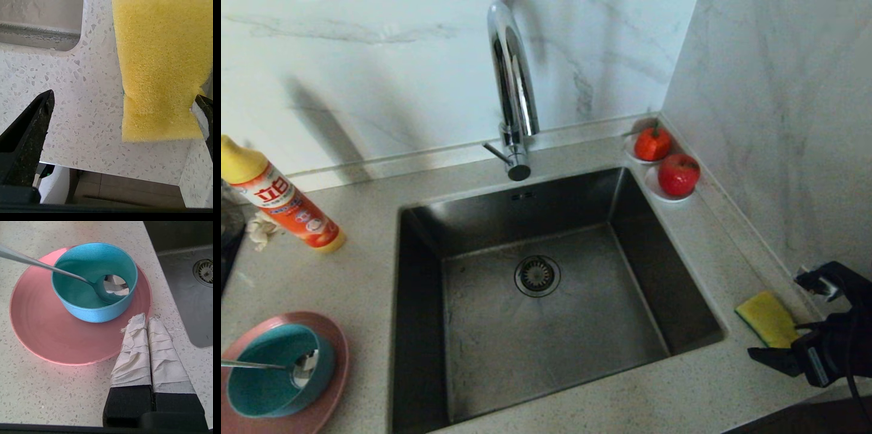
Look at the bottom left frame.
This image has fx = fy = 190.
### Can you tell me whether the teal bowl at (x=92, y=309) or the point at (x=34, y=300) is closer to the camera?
The teal bowl at (x=92, y=309)

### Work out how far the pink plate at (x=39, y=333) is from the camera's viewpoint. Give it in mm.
Around 274 millimetres

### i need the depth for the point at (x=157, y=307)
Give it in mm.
Around 303 millimetres

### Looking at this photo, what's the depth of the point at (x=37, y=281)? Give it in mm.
Around 305 millimetres

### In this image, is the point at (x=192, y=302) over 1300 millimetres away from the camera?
No

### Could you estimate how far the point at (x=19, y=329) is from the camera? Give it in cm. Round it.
Around 26 centimetres

